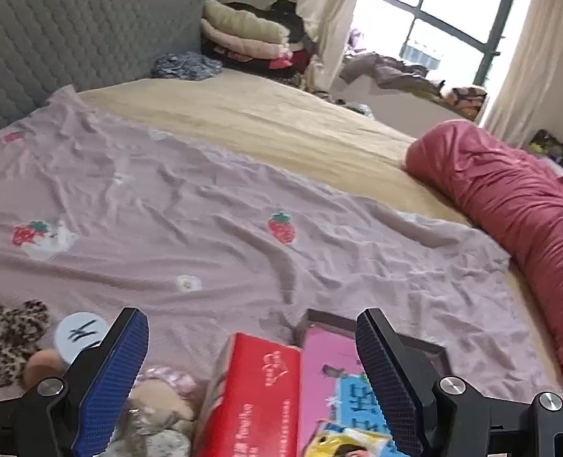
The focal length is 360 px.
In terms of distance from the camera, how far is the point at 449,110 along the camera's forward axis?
2.80 metres

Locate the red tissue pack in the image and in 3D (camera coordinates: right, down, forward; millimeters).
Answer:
(247, 432), at (-23, 151, 235)

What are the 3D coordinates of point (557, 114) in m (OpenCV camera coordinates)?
(2.700, -1.064, 2.597)

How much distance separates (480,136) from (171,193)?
3.488 ft

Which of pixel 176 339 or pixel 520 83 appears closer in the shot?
pixel 176 339

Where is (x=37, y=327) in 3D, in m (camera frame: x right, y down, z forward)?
(-0.250, 0.106, 0.301)

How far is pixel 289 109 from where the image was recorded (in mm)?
1426

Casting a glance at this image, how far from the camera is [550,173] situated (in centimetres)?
103.4

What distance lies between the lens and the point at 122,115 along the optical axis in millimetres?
847

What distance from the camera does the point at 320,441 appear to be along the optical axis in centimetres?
31.3

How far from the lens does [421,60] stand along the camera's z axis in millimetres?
3264

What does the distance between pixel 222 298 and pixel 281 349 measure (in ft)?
0.56

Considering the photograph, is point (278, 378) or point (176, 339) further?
point (176, 339)

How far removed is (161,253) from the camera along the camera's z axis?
493 millimetres

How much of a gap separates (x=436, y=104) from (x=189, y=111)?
2.52 m

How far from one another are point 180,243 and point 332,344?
261mm

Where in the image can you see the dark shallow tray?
(431, 353)

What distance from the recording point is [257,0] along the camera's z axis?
2460mm

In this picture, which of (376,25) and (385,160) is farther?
(376,25)
